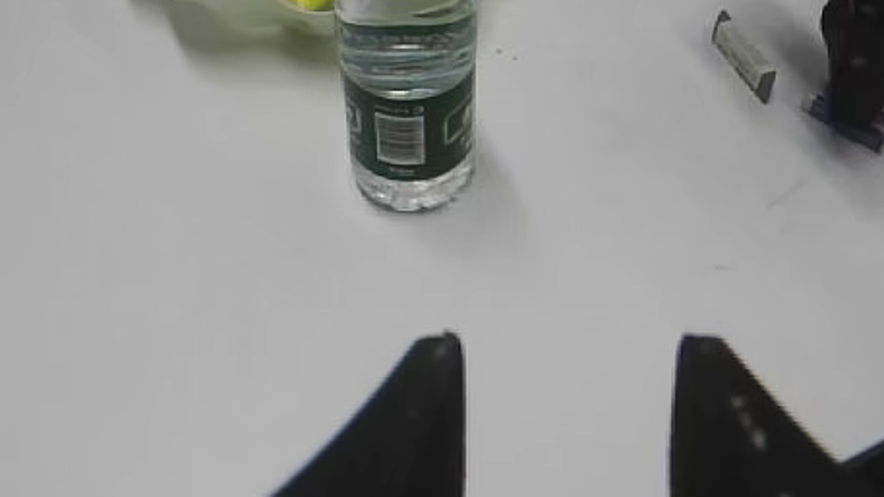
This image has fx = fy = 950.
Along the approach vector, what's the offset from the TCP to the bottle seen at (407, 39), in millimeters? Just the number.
265
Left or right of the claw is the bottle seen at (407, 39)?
left
